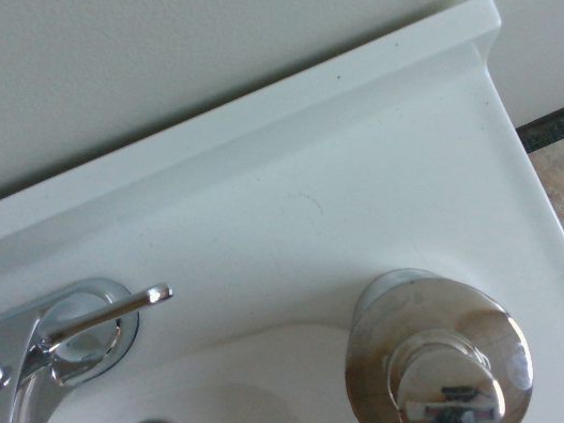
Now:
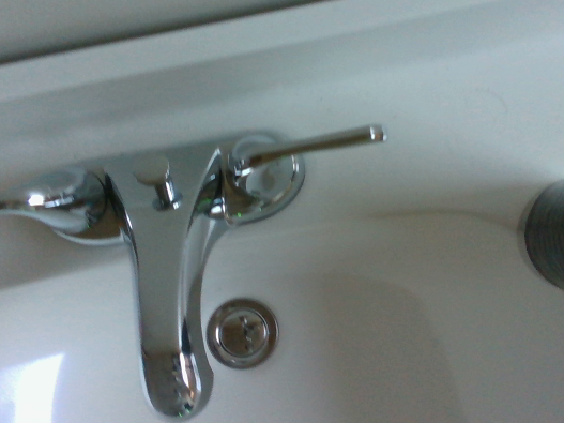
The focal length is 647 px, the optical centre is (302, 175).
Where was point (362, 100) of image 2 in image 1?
[181, 229]
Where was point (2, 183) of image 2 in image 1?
out of view
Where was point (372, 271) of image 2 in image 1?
[221, 399]
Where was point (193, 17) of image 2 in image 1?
out of view
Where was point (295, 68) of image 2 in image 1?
[102, 217]
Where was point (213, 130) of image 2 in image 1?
[39, 290]
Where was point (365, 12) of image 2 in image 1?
[143, 163]
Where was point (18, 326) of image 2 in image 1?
out of view
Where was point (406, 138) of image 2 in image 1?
[230, 259]
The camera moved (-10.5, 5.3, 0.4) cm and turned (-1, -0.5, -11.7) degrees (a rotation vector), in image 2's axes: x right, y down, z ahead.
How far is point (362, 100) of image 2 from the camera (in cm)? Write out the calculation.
Same point in image 1: (181, 229)
Lens distortion: small
Without the rotation = (181, 229) rotated by (1, 0.5, 11.7) degrees = (180, 193)
Disparity in x = 180 - 362 = -182 px
Pixels from centre = 180 - 302 = -122 px
Depth = (focal length * move right - pixels from centre * move ahead) / disparity = (647 * (-10.5) - (-122) * 0.4) / (-182) = (-6793.5 - (-48.8)) / (-182) = -6744.7 / (-182) = 37.1 cm
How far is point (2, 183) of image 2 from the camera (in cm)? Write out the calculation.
Same point in image 1: out of view, so can't triangulate
Estimated depth ~ 37.3 cm
